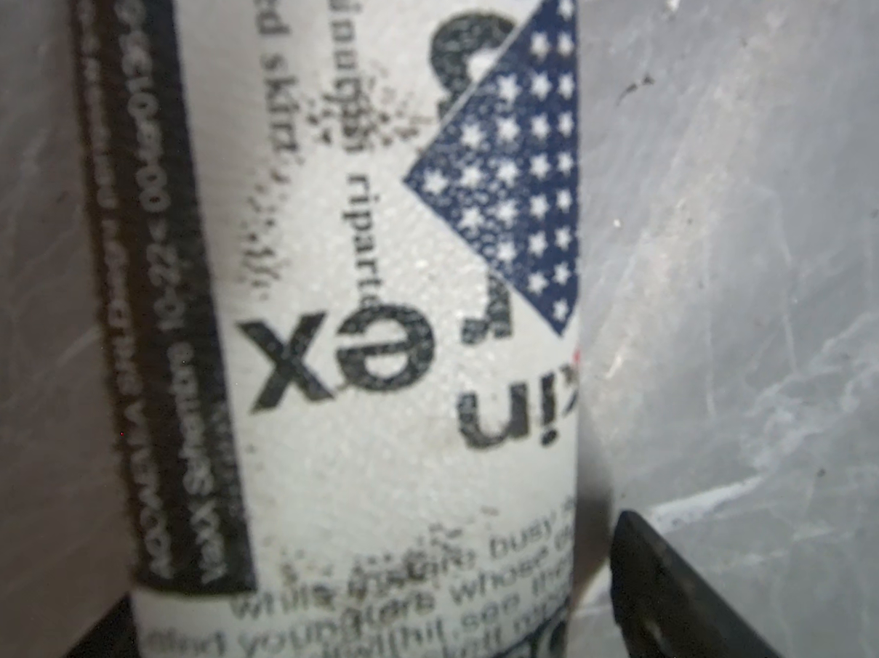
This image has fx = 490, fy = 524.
1. whats the distance gripper tips -> the printed case at (345, 288)
Give it in centimetres. Reply in plain English.
Roughly 6.5 centimetres.
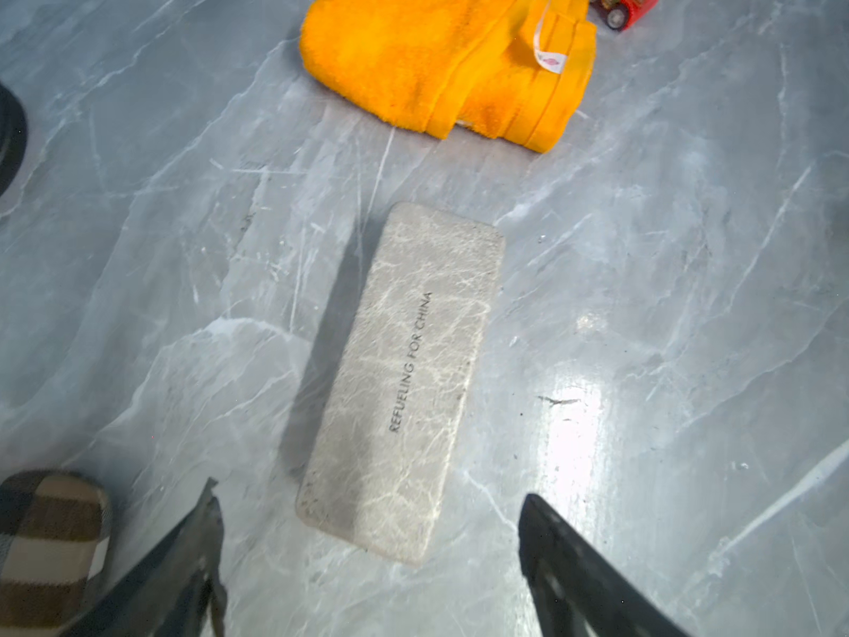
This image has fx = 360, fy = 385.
2. whats the distance gripper tips -> the plaid case at (24, 551)
Give it in centimetres. Reply in plain English.
Roughly 17.8 centimetres.
